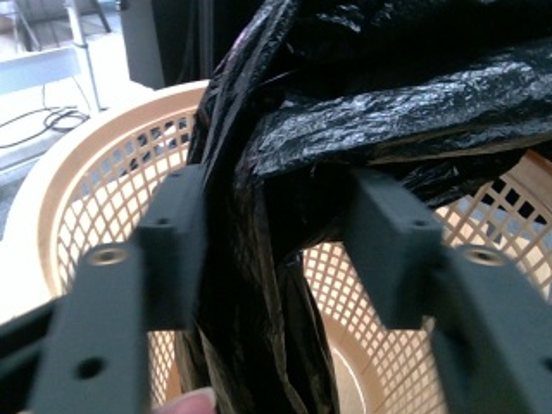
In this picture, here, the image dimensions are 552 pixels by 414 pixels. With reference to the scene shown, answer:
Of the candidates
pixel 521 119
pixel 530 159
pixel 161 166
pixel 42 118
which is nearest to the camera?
pixel 521 119

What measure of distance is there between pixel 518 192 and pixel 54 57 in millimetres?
2026

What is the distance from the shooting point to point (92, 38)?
308.1 centimetres

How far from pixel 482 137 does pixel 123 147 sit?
19.1 cm

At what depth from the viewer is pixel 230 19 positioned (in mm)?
1530

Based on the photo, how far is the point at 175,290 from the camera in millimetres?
84

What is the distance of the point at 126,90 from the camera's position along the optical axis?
2.340 metres

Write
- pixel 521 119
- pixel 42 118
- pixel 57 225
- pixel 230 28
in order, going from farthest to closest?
pixel 42 118, pixel 230 28, pixel 57 225, pixel 521 119

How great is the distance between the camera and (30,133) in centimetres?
182.9

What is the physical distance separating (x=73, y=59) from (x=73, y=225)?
6.482 ft

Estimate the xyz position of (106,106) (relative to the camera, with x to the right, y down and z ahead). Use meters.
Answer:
(-1.005, -0.597, 2.147)

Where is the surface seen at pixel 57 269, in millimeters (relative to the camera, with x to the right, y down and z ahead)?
(-88, 25, 144)

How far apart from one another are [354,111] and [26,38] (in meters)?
2.479

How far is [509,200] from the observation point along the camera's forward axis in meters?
0.238

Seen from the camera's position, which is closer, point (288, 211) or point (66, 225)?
point (288, 211)

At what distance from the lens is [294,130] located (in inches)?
4.67

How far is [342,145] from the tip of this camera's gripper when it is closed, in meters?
0.026

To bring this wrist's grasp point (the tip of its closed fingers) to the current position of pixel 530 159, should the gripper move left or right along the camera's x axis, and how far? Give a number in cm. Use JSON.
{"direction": "right", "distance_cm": 14.5}

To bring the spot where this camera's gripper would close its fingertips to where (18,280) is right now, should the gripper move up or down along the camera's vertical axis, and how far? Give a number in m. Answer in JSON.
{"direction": "down", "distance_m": 0.029}

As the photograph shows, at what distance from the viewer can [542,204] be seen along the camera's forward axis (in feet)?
0.681

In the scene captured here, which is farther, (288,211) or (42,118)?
(42,118)

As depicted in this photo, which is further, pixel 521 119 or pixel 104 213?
pixel 104 213

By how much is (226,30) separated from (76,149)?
1533 mm

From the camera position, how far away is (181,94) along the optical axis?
10.21 inches

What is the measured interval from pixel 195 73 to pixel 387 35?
1938 millimetres

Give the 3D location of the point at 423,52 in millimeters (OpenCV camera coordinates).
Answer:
(53, -56, 138)

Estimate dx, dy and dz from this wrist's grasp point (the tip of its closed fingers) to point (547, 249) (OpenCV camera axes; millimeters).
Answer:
(142, 26, 92)
